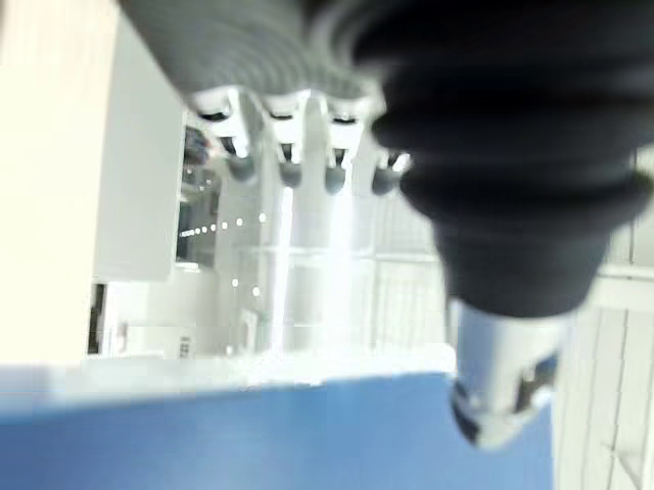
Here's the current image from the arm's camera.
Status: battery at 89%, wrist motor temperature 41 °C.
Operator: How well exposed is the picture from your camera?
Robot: It is overexposed, with much of the background washed out to white.
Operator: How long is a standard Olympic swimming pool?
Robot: 50 metres
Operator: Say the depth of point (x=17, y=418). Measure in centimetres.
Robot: 8.1 cm
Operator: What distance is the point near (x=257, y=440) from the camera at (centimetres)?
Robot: 9.2 cm
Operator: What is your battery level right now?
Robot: 89%
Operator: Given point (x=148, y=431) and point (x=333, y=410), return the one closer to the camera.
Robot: Point (x=148, y=431)
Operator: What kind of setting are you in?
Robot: A bright indoor space
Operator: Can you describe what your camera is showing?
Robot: Dark gripper parts with metallic tips fill the top of the view, with a flat blue surface below and a bright, washed-out room behind.
